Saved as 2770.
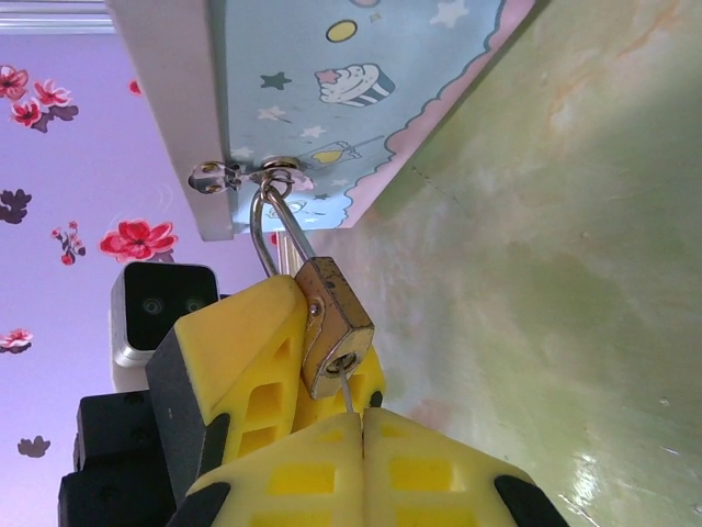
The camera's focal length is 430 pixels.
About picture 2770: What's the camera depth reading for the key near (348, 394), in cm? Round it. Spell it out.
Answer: twelve centimetres
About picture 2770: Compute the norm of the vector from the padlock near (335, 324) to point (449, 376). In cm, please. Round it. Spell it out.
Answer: eight centimetres
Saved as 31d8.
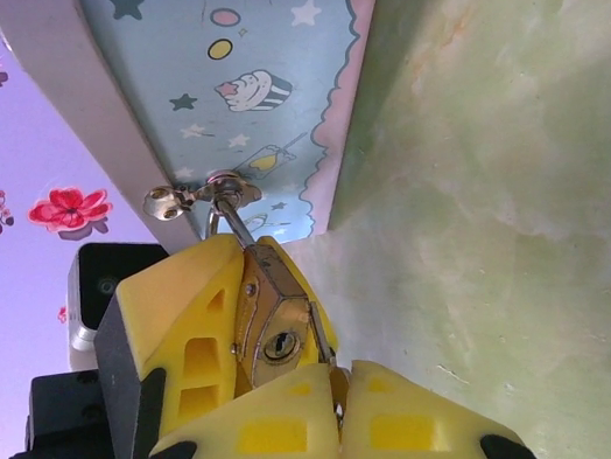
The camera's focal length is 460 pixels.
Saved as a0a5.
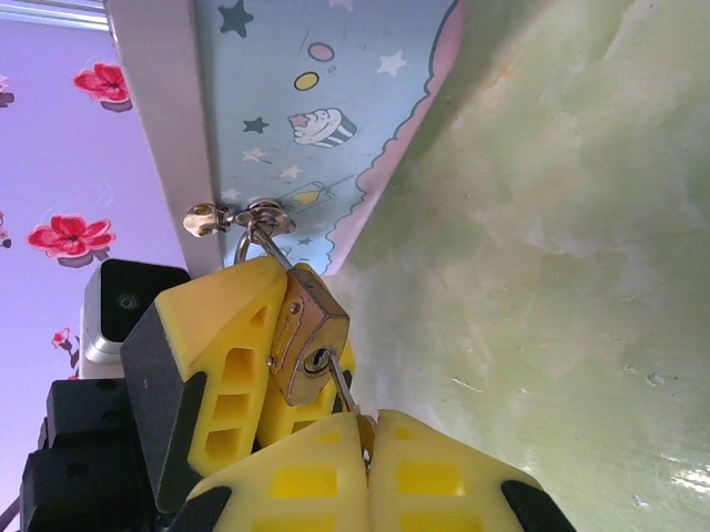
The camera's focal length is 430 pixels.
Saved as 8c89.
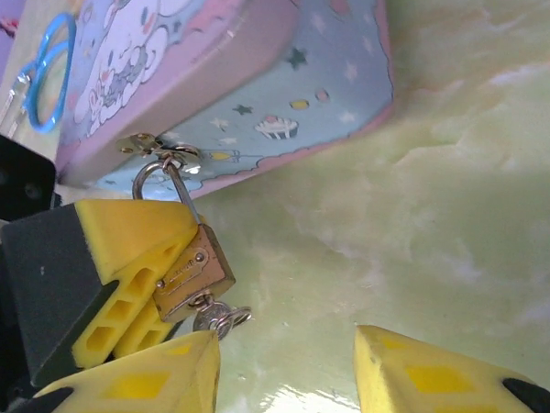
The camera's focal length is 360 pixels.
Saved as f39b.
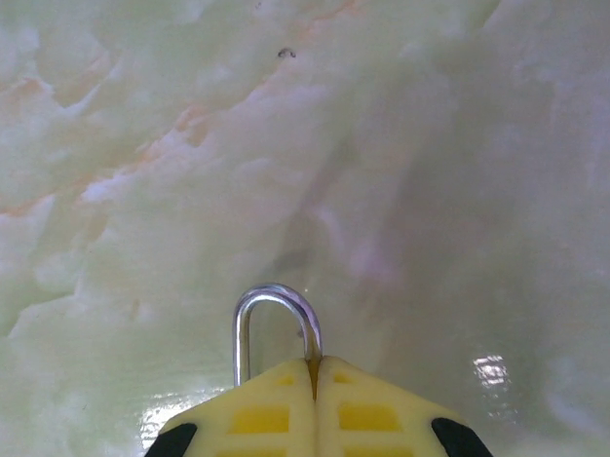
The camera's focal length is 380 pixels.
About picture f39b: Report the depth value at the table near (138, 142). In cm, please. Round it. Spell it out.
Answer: ten centimetres
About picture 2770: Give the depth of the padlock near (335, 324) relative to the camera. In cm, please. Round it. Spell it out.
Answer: ten centimetres
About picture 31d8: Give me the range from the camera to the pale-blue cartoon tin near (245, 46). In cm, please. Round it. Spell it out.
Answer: eleven centimetres
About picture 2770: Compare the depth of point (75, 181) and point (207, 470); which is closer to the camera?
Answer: point (207, 470)
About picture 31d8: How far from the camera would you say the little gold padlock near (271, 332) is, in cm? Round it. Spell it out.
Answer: eleven centimetres
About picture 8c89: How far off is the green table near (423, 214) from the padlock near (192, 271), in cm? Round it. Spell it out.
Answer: ten centimetres
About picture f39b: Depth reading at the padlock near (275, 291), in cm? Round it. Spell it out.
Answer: ten centimetres
